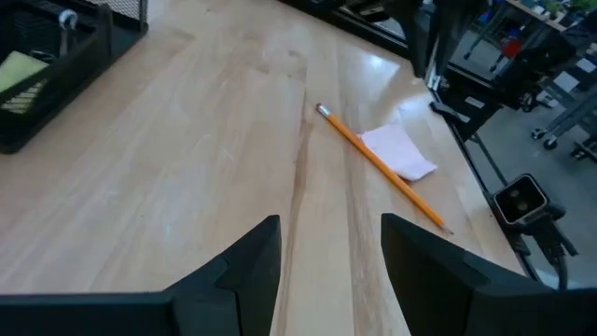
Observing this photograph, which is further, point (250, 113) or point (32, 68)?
point (250, 113)

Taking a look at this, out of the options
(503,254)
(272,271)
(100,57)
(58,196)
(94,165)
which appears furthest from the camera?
(503,254)

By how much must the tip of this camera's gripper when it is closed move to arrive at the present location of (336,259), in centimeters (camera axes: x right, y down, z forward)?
(1.4, 4.0, 9.5)

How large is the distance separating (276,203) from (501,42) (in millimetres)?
5427

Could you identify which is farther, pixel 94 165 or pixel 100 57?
pixel 100 57

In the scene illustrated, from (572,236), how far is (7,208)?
292.0 cm

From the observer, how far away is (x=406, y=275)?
0.279 ft

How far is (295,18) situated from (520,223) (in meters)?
0.453

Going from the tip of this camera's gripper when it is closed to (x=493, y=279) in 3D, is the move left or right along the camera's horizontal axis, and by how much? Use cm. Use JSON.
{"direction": "right", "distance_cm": 2.9}

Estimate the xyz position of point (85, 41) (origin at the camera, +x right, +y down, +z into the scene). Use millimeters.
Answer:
(-145, -87, 201)

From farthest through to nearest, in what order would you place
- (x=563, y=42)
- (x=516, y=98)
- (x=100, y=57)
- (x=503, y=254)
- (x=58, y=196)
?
(x=516, y=98), (x=563, y=42), (x=503, y=254), (x=100, y=57), (x=58, y=196)

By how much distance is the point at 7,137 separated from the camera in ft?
0.538

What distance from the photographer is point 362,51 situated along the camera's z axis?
0.539 m

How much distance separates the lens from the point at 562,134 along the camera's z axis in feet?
11.259

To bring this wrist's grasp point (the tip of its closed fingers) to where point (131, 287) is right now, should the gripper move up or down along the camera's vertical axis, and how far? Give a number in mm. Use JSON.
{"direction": "down", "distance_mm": 38}

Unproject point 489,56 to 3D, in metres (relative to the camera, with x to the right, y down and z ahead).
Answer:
(2.828, -1.724, 4.494)

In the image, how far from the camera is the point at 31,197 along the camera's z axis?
15.6cm

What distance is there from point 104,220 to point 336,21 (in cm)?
55.1

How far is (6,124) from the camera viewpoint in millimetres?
162

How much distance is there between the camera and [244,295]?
2.43 inches

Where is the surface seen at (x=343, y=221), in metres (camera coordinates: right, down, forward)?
(0.033, 0.039, 0.231)

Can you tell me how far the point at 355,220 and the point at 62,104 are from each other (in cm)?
22.3

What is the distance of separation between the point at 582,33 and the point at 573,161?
3799mm

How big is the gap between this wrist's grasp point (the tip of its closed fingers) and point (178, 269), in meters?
0.097

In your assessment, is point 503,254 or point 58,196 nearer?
point 58,196

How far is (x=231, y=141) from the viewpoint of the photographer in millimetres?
245

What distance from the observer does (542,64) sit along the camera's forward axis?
59.9 cm
